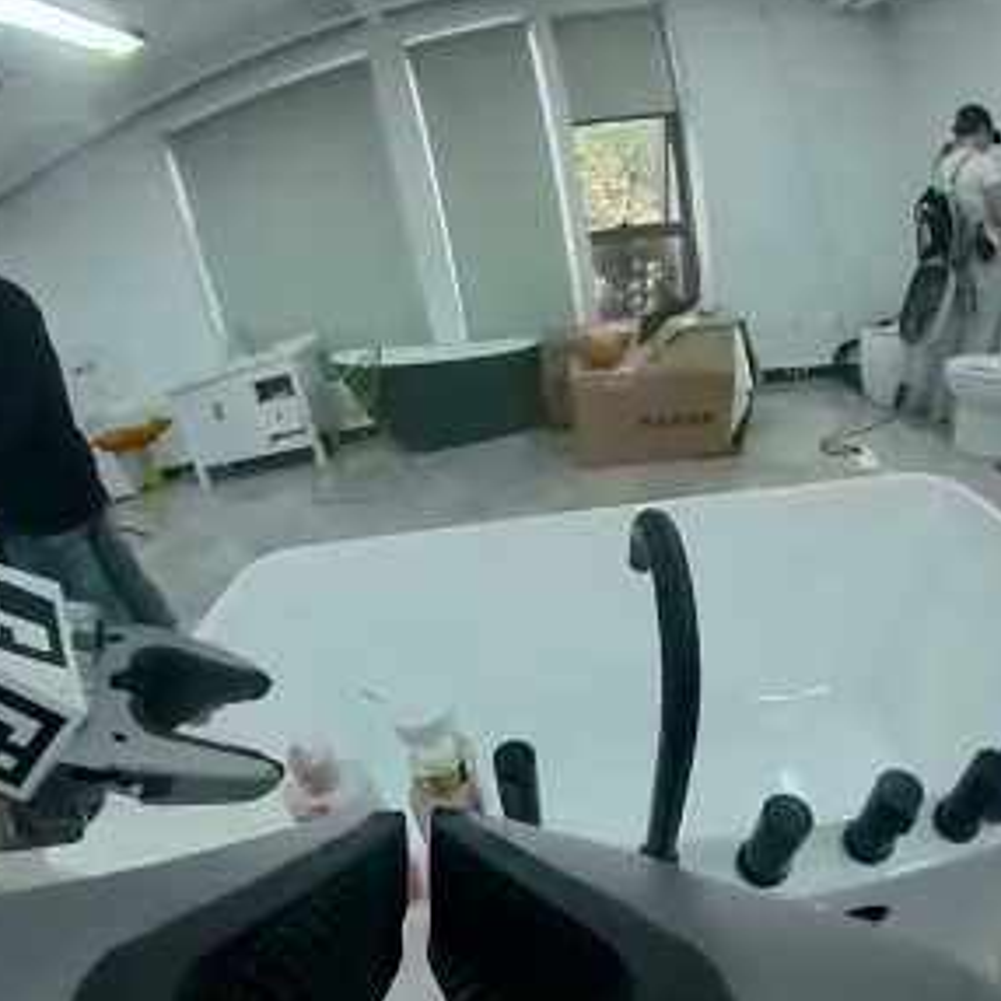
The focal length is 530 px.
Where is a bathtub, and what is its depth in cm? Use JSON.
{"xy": [449, 397], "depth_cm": 302.8}
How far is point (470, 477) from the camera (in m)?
2.763
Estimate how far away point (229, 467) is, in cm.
385.5
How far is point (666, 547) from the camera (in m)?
0.325
